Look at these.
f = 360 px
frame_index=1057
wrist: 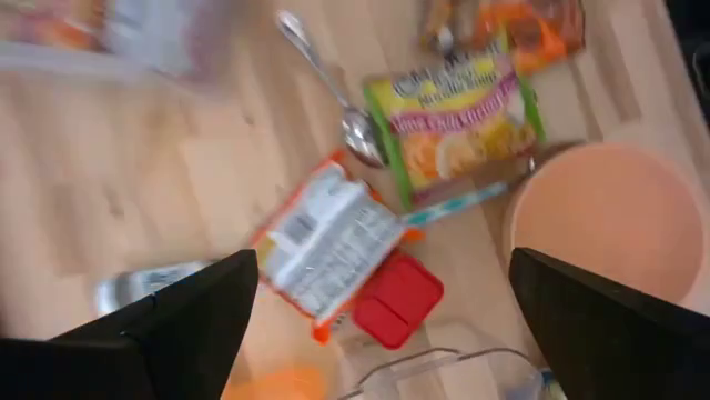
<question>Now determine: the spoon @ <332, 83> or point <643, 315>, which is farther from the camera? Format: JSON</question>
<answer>{"result": "spoon @ <332, 83>"}</answer>
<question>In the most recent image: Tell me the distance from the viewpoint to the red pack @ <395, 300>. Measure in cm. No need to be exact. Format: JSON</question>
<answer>{"result_cm": 27}</answer>
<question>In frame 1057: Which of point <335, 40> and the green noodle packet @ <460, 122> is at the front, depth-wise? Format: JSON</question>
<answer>{"result": "green noodle packet @ <460, 122>"}</answer>
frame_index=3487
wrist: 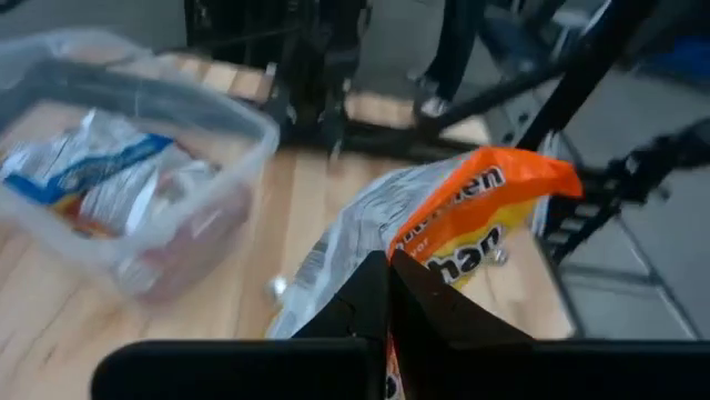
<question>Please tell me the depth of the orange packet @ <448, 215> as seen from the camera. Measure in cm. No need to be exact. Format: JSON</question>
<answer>{"result_cm": 12}</answer>
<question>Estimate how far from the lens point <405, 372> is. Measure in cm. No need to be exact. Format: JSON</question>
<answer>{"result_cm": 8}</answer>
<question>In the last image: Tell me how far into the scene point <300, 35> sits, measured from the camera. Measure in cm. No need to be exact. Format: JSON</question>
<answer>{"result_cm": 44}</answer>
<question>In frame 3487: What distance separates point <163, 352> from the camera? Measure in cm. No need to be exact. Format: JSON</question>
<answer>{"result_cm": 3}</answer>
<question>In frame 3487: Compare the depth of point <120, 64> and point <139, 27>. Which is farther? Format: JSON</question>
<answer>{"result": "point <139, 27>"}</answer>
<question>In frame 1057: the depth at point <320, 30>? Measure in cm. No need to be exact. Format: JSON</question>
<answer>{"result_cm": 35}</answer>
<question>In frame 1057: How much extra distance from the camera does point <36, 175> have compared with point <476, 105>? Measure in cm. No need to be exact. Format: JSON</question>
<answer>{"result_cm": 5}</answer>
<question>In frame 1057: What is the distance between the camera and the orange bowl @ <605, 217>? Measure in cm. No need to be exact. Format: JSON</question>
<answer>{"result_cm": 33}</answer>
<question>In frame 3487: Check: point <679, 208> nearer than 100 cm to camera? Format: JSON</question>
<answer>{"result": false}</answer>
